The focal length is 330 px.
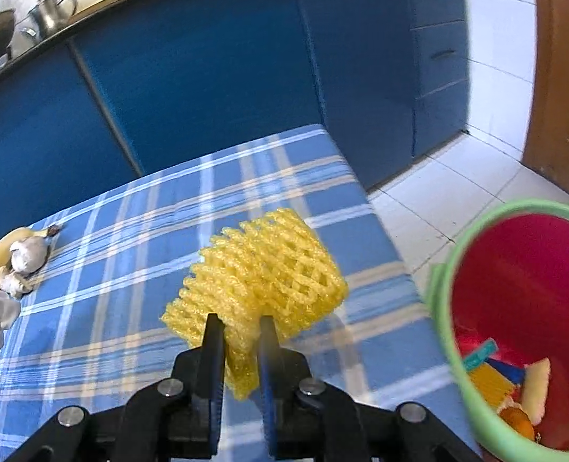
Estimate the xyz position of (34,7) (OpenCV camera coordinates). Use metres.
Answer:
(-0.667, -0.648, 0.544)

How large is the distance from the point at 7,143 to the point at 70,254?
13.60 inches

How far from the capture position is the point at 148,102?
1.829 feet

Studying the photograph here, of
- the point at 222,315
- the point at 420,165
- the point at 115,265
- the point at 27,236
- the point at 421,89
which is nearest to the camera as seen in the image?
the point at 222,315

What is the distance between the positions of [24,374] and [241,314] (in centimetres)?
25.5

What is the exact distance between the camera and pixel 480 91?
3.485 ft

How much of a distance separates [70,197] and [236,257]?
59.0cm

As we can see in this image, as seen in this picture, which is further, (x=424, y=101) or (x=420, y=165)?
(x=420, y=165)

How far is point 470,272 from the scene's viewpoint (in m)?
0.269

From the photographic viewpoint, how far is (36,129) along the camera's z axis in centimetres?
45.3

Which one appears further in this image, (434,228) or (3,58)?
(434,228)

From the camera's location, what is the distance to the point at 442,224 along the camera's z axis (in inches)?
37.44

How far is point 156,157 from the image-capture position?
0.629m

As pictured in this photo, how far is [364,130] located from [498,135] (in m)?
0.700

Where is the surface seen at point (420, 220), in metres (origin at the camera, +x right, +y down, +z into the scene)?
(0.436, -0.035, 0.979)

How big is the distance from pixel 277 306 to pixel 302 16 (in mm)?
709

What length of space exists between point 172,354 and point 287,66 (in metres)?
0.659

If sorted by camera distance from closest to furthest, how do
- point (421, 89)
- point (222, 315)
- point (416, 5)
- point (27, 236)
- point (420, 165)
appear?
point (222, 315)
point (27, 236)
point (416, 5)
point (421, 89)
point (420, 165)

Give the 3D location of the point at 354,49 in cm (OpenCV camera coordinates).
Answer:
(19.4, -46.7, 73.7)

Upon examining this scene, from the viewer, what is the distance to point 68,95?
460mm

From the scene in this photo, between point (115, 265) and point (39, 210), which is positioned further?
point (39, 210)

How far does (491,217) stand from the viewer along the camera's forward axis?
25.9 cm

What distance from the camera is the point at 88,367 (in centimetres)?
21.0
